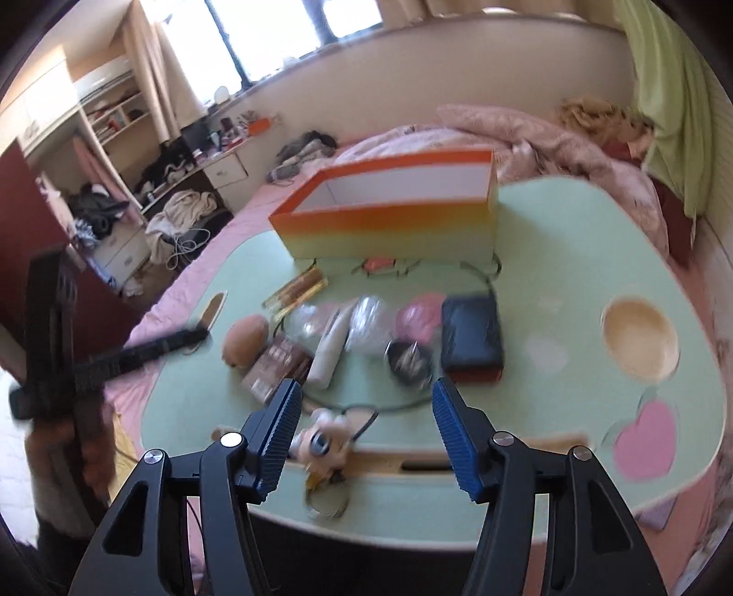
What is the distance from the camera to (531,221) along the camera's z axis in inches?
10.08

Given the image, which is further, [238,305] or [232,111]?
[232,111]

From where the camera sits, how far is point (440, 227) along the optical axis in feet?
0.76

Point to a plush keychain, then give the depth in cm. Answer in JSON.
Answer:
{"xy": [321, 443], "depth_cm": 14.9}

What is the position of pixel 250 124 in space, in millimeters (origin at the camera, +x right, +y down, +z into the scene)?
(-703, -1121, 1318)

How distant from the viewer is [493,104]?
2.924ft

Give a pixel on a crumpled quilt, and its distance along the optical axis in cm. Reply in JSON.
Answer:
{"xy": [550, 138], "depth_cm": 33.4}

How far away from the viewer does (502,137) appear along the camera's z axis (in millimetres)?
413

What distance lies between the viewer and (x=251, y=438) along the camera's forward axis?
0.248 ft

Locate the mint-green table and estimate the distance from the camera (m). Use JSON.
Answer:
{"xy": [550, 257], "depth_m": 0.217}

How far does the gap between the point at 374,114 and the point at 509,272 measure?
1.35 m

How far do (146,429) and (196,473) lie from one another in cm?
29.1

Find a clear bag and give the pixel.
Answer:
[367, 321]

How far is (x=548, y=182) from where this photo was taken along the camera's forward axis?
295 mm

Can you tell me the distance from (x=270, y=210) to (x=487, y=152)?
1.08 m

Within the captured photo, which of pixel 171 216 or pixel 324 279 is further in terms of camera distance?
pixel 171 216

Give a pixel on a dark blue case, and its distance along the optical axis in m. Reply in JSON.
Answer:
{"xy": [472, 335], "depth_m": 0.166}

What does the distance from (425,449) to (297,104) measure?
1.73 m

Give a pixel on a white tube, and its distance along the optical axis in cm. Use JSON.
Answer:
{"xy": [330, 349], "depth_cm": 21.2}

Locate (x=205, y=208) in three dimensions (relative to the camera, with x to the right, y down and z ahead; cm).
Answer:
(-107.6, -68.3, 156.5)

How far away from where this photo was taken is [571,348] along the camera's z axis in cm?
16.0

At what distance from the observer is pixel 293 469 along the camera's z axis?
6.69 inches

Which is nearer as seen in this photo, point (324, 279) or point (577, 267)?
point (577, 267)
